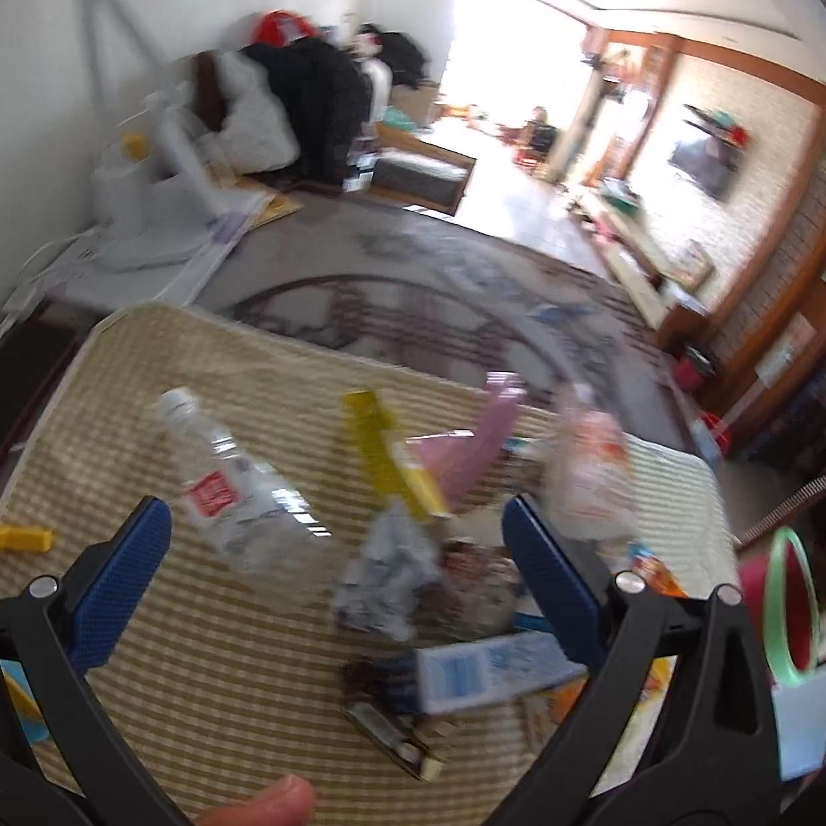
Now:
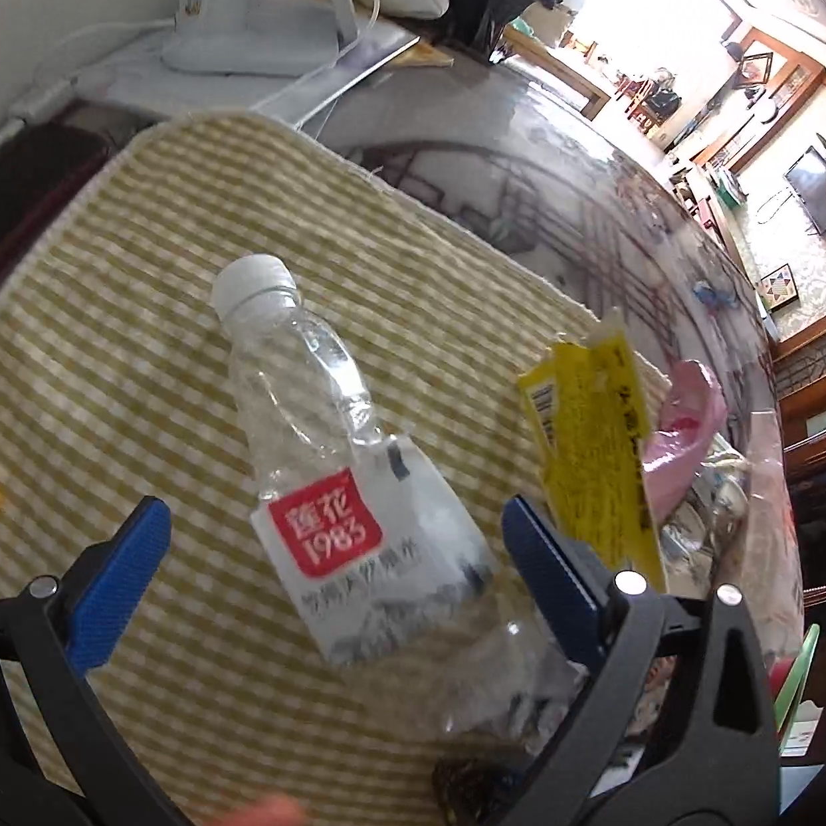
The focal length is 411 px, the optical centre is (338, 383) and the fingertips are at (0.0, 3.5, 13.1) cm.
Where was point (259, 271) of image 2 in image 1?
[175, 396]
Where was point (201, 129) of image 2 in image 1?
[131, 317]
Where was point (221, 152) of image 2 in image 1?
[146, 331]
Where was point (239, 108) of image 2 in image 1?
[152, 299]
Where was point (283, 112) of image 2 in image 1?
[180, 293]
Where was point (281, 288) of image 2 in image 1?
[187, 403]
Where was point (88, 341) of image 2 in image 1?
[93, 448]
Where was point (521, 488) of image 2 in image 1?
[357, 487]
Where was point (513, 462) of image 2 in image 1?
[344, 472]
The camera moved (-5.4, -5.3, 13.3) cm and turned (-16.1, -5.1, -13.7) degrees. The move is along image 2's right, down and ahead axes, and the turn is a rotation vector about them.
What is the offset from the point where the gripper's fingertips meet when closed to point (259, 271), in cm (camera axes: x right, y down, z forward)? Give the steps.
Match in image 1: (175, 396)
Lens distortion: too large to triangulate
Depth ≈ 14.2 cm
Right of the camera = (x - centre x) · depth / focal length = (259 - 338) · 14.2 / 411 = -2.7 cm
Down from the camera = (y - centre y) · depth / focal length = (271 - 383) · 14.2 / 411 = -3.9 cm
Offset = (right, down, depth) - fingertips = (-2.7, -3.9, 14.2) - (0.0, 3.5, 13.1) = (-2.7, -7.4, 1.1) cm
Between the fingers? no
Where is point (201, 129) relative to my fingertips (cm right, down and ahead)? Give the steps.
Match in image 1: (131, 317)
Lens distortion: too large to triangulate
Depth ≈ 19.0 cm
Right of the camera ≈ -7.7 cm
Down from the camera ≈ -14.4 cm
Offset = (right, down, depth) - fingertips = (-7.7, -14.4, 19.0) - (0.0, 3.5, 13.1) = (-7.7, -17.9, 5.9) cm
Between the fingers? no
